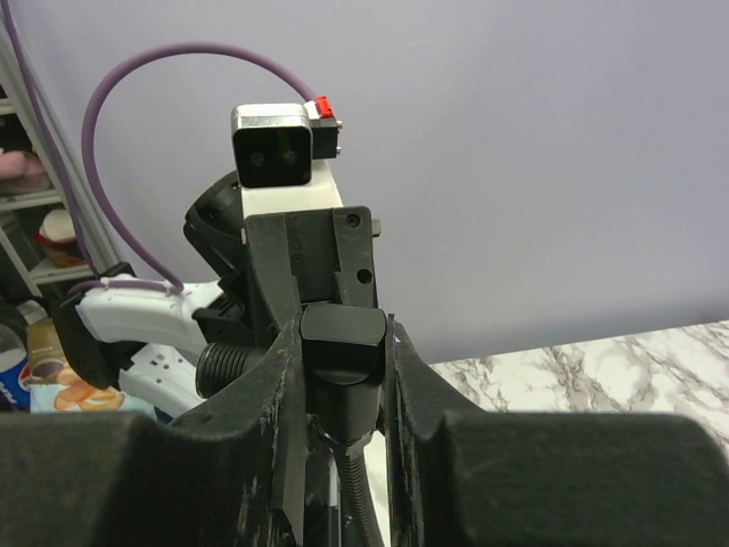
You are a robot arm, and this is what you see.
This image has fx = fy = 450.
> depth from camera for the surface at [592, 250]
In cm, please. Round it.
73
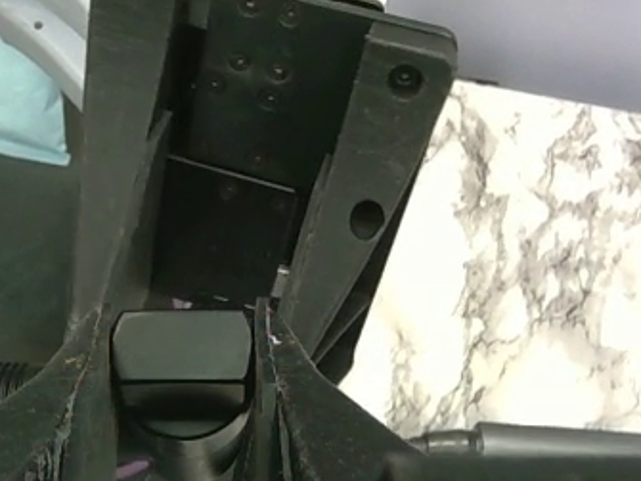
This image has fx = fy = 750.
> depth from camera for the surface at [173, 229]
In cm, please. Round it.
22
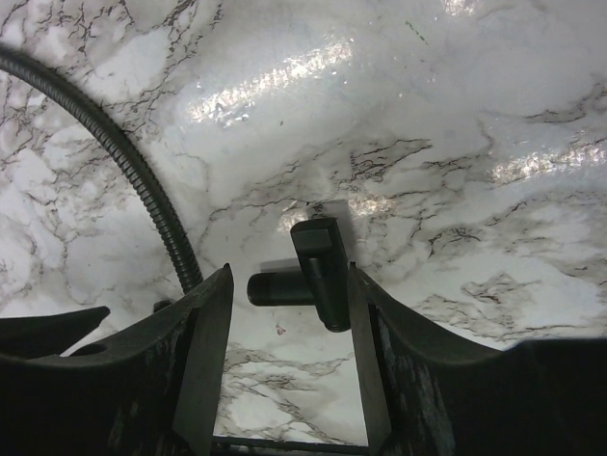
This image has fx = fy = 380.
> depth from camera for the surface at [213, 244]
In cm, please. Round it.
24
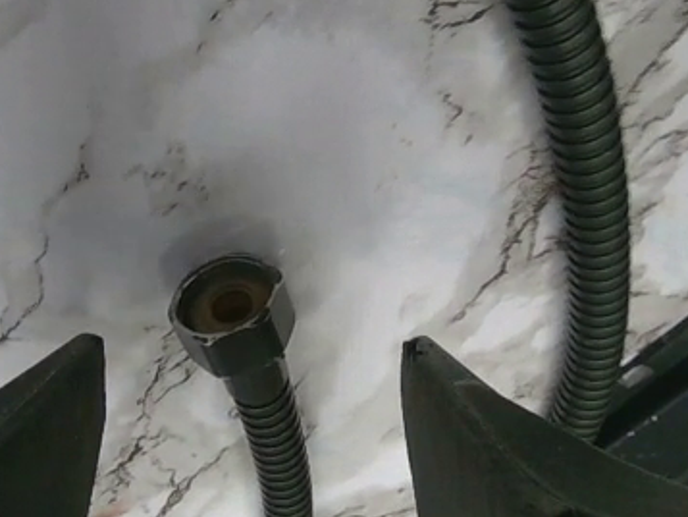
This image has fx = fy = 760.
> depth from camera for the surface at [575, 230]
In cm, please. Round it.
17
